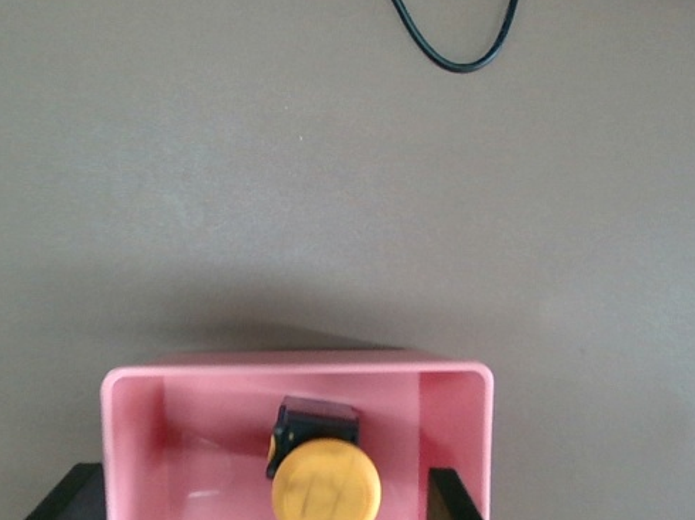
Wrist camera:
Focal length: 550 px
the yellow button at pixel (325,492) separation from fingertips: 4 centimeters
